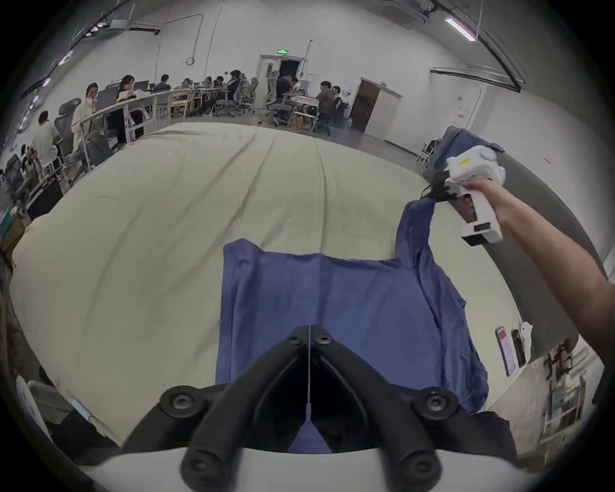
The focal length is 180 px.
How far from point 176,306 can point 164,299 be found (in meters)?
0.027

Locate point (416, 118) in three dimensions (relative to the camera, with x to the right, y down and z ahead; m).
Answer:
(4.277, -5.072, 5.199)

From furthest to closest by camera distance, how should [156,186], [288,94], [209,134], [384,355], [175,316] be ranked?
[288,94], [209,134], [156,186], [384,355], [175,316]

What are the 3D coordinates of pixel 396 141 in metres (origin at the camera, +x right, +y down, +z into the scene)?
(3.584, -4.285, 6.079)

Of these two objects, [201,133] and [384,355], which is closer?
[384,355]

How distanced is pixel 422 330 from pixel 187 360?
0.396 metres

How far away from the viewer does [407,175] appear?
41.73 inches

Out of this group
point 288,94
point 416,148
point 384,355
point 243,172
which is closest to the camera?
point 384,355

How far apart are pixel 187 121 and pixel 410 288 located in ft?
15.737

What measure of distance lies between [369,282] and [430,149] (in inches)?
271.15

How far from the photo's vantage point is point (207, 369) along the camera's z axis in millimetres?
175

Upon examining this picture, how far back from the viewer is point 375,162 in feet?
3.381

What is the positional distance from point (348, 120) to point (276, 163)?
5941 millimetres

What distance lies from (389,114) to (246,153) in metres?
7.386

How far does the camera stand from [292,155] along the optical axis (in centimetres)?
70.5

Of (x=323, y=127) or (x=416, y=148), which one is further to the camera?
(x=416, y=148)

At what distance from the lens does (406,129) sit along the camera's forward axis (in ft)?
18.477

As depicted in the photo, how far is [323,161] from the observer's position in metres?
0.745

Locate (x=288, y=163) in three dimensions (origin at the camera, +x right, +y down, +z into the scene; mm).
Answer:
(-73, -312, 634)

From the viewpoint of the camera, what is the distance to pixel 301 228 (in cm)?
39.8

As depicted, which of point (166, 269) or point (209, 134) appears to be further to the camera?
point (209, 134)

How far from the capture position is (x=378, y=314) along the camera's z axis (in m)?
0.292

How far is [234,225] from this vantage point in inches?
13.93
